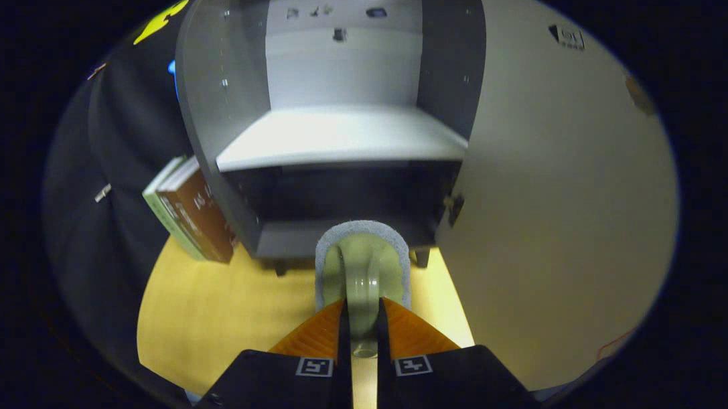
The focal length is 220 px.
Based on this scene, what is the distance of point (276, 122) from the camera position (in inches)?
14.21

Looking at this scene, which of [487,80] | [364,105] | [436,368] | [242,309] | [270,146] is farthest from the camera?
[364,105]

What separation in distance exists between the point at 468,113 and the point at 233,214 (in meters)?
0.399

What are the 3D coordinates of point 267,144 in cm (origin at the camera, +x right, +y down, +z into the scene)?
(-13.8, -10.1, 28.5)

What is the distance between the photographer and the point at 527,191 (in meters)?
0.186

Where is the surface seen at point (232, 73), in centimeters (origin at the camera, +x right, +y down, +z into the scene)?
(-20.1, -23.6, 23.3)

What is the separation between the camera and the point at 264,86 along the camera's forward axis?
0.377 meters

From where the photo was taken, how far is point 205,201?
0.374m

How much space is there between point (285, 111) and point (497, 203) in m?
0.451

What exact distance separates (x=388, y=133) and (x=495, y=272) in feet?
0.897

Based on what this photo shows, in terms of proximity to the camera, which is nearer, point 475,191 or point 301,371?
point 301,371

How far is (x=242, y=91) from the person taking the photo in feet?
0.928

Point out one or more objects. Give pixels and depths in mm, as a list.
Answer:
- pale green mug (364, 267): 142 mm
- open cabinet (345, 140): 293 mm

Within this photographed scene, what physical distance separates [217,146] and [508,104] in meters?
0.376

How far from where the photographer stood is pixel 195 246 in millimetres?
392

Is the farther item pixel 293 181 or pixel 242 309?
pixel 293 181

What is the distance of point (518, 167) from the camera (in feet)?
0.643

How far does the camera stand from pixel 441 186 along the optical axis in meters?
0.386
